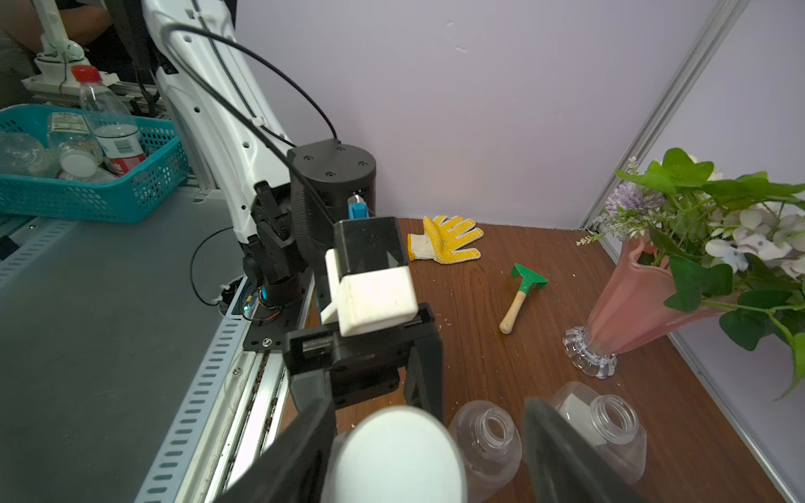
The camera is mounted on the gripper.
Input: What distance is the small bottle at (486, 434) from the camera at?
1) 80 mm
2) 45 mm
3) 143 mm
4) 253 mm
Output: 4) 253 mm
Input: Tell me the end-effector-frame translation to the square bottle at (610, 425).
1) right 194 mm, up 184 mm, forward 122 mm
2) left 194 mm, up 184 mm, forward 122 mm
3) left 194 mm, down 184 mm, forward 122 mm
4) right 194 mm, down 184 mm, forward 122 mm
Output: 4) right 194 mm, down 184 mm, forward 122 mm
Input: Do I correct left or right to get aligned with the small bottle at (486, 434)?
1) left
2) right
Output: 2) right
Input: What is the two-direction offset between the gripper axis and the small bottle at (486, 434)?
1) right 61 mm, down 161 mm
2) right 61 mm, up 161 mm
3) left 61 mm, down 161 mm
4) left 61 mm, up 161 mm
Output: 1) right 61 mm, down 161 mm
